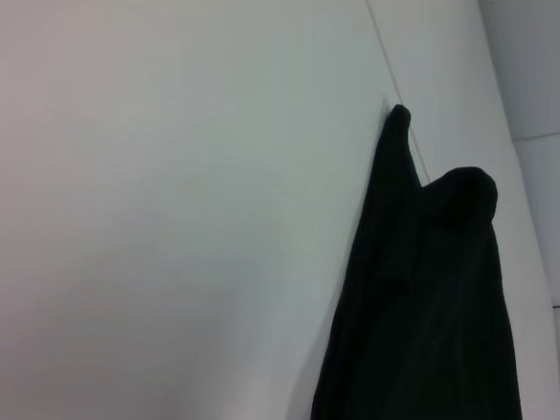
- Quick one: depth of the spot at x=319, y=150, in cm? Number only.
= 24.8
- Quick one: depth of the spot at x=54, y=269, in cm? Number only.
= 11.5
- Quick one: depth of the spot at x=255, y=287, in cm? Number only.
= 18.3
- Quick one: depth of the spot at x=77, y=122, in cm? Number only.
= 12.6
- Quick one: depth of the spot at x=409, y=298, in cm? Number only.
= 26.5
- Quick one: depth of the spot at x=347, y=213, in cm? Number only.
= 26.5
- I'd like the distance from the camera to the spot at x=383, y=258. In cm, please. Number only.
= 27.5
